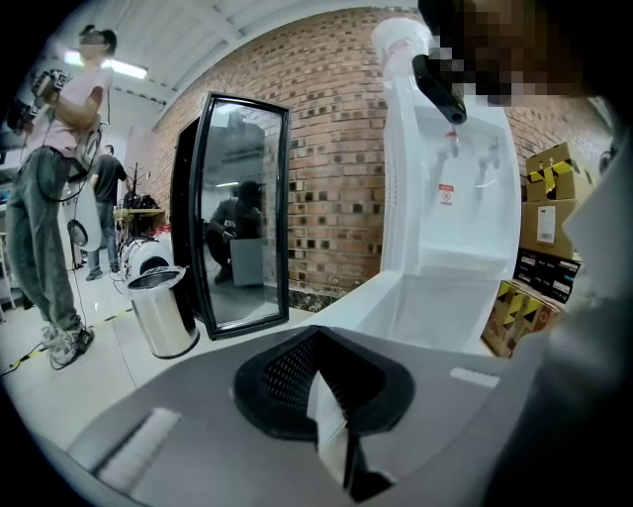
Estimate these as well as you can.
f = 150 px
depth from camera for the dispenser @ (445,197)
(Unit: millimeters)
236
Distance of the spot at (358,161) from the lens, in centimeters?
61.6
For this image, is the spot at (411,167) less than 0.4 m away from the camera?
Yep
